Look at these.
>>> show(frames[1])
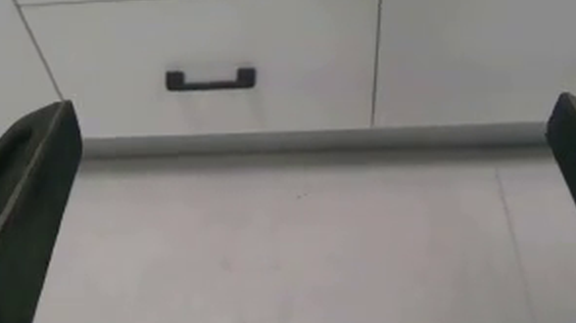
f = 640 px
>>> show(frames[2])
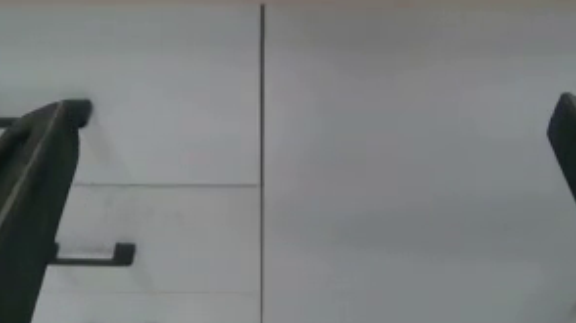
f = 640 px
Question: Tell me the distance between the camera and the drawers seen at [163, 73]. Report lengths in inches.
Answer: 19.2

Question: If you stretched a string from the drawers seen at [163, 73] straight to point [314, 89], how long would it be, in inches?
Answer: 4.6

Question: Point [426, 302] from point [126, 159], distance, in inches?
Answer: 17.7

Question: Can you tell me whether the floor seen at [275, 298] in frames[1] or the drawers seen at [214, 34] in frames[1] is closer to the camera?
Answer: drawers

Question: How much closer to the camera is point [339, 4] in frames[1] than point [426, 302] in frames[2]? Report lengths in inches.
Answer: 6.1

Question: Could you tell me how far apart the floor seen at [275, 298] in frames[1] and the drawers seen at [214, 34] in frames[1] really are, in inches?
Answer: 13.3

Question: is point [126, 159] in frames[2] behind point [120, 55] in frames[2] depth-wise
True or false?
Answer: True.

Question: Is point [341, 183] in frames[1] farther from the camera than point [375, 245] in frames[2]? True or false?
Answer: True.

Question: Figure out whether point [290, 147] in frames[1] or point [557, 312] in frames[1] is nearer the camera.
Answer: point [557, 312] in frames[1]

